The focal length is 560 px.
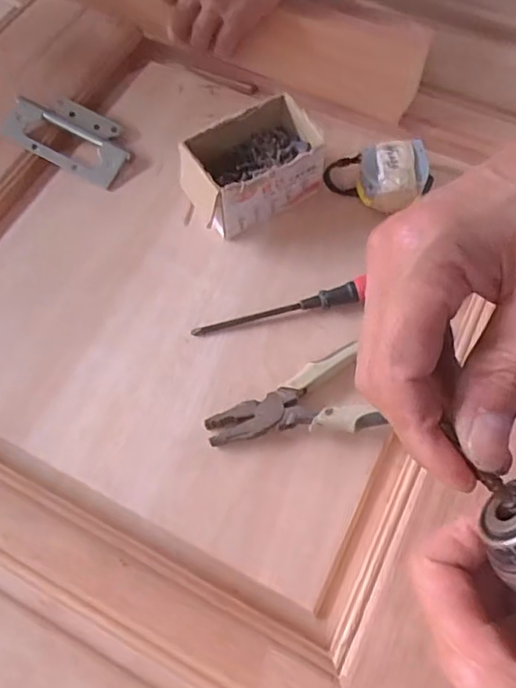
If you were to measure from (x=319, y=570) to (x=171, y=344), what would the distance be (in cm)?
21.3

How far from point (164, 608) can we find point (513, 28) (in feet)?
2.27

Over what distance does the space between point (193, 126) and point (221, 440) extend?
33.0cm

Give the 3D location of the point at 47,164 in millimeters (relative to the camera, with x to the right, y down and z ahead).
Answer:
(-205, -175, 546)

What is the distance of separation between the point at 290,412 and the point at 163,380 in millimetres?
110

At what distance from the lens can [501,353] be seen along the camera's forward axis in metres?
0.18

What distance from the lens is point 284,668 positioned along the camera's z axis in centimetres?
37.0

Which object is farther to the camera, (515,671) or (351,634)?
(351,634)

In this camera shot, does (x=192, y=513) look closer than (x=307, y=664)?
No

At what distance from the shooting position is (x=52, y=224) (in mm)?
525

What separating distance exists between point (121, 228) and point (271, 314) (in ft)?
0.55

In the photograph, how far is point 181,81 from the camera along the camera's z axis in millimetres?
607

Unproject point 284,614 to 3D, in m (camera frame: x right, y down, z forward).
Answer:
(0.019, 0.191, 0.399)

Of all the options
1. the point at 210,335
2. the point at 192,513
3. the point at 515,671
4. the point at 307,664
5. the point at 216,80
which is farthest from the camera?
the point at 216,80

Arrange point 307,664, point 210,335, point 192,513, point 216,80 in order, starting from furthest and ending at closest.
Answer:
point 216,80 → point 210,335 → point 192,513 → point 307,664

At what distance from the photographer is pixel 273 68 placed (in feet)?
1.87

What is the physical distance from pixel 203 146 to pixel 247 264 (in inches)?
4.36

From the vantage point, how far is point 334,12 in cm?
50.8

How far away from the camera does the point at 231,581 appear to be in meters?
0.41

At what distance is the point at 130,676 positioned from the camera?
1.254ft

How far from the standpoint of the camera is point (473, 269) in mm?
170

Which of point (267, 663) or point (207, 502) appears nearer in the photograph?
point (267, 663)

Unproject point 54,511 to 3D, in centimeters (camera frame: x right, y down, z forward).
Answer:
(-14.9, 12.3, 41.3)
